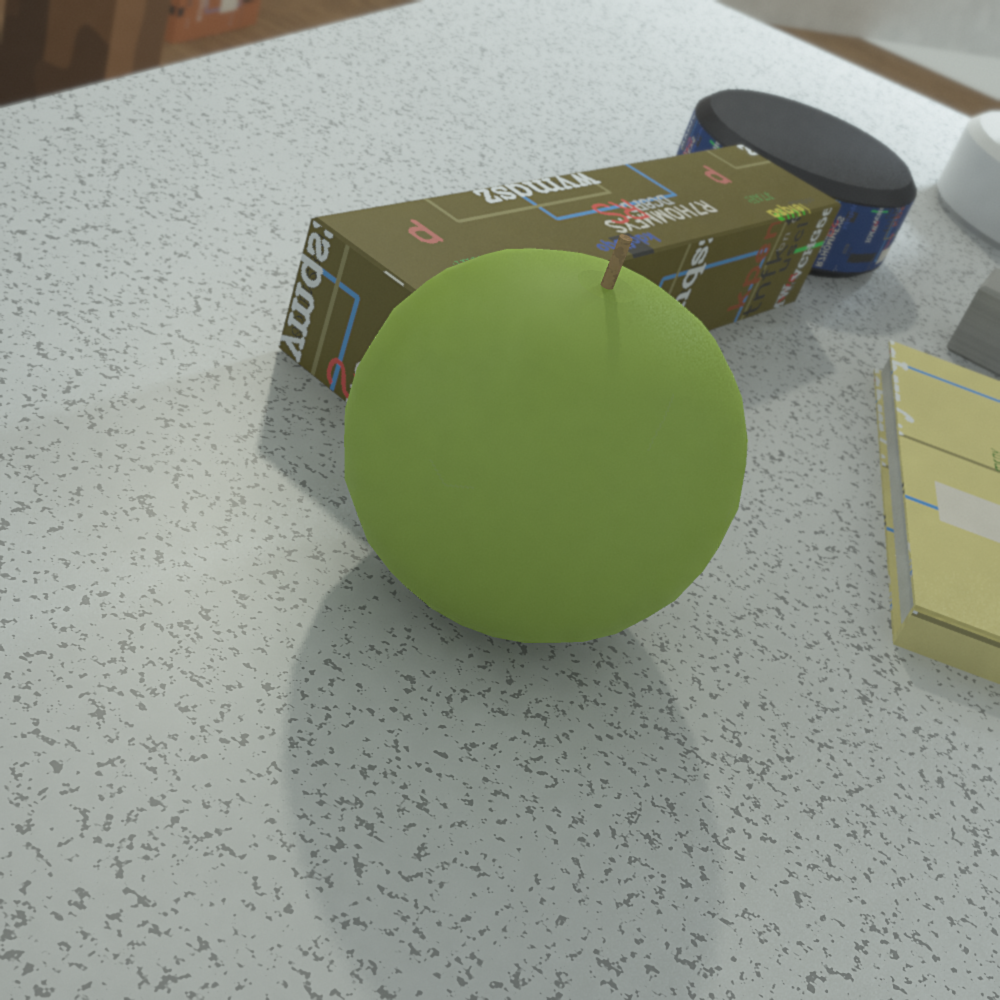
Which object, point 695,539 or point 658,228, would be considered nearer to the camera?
point 695,539

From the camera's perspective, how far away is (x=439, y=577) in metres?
0.264

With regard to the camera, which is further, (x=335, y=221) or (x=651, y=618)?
(x=335, y=221)

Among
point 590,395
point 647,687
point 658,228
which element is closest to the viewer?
point 590,395

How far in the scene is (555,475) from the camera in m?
0.248

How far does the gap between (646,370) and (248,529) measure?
0.305ft

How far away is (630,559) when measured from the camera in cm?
25.7

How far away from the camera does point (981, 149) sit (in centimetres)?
58.9

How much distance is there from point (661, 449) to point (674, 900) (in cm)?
7.9

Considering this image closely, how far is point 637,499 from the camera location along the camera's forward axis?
0.827ft

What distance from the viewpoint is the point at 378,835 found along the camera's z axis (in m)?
0.242

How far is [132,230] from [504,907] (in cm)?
22.3

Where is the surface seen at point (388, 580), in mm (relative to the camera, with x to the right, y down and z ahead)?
(-23, 17, 298)

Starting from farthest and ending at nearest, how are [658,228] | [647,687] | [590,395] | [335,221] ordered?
[658,228], [335,221], [647,687], [590,395]

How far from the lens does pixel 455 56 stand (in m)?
0.577

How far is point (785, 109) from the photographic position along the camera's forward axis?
53.3 cm

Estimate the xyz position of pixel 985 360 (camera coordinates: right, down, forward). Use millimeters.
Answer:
(162, -47, 482)

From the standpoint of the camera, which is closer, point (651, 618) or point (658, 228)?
point (651, 618)

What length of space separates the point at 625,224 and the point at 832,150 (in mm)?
154

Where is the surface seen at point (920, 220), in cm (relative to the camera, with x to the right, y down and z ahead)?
(17.2, -11.4, 59.0)

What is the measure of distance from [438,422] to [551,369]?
22 millimetres

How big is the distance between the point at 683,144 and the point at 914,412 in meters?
0.155

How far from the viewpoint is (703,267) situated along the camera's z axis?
1.347 ft
